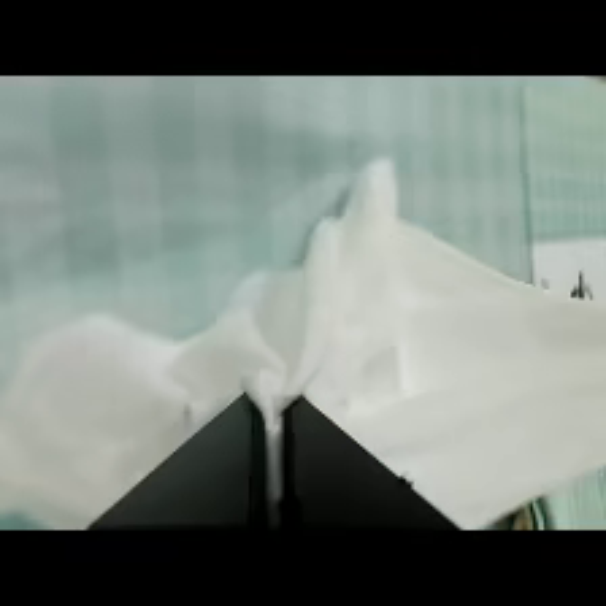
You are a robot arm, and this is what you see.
What is the true 3D distance from the surface at x=152, y=152 to the surface at x=174, y=131?
Approximately 2.6 cm.
110 cm: is the surface at x=158, y=136 farther than that from the camera?
No
how far is it the surface at x=185, y=142 to the surface at x=182, y=131
Best guess: 0.8 cm.
If you measured straight from the surface at x=158, y=136 to the surface at x=158, y=163 with a ruler, what would you get?
Close to 2.0 cm.
What depth does the camera see the surface at x=174, y=131 at?
Looks like 48.4 cm.
the surface at x=152, y=152 further than 100 cm from cam
No
